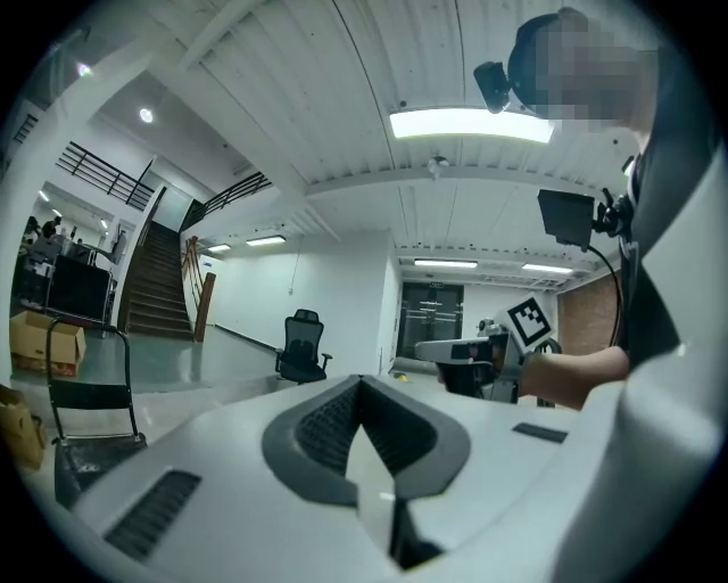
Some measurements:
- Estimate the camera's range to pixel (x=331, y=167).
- The distance between the lens and pixel (x=331, y=167) is 1.82 m.
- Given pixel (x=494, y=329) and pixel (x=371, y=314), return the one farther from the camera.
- Comparing pixel (x=371, y=314) and pixel (x=494, y=329), the more distant object is pixel (x=371, y=314).
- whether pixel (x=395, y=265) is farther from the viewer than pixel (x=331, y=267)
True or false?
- True.
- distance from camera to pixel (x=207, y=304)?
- The estimated depth of pixel (x=207, y=304) from the camera is 2.52 m.
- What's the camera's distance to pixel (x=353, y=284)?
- Pixel (x=353, y=284) is at a depth of 3.02 m.
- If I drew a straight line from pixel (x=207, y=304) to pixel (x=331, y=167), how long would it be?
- Pixel (x=207, y=304) and pixel (x=331, y=167) sit about 3.09 m from each other.
